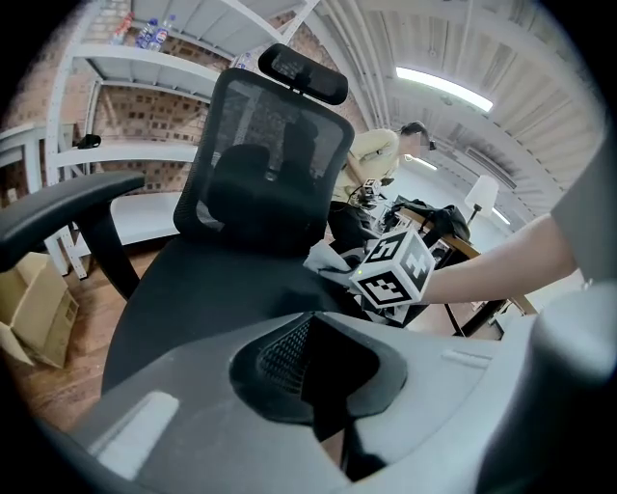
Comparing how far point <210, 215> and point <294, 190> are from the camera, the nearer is point <210, 215>.
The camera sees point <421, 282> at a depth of 14 centimeters.
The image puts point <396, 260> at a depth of 14 centimeters.
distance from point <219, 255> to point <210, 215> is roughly 11 centimeters
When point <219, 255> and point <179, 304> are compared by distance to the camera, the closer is point <179, 304>.
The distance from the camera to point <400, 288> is 14 centimeters.
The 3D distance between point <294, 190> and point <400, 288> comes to 39 centimeters.
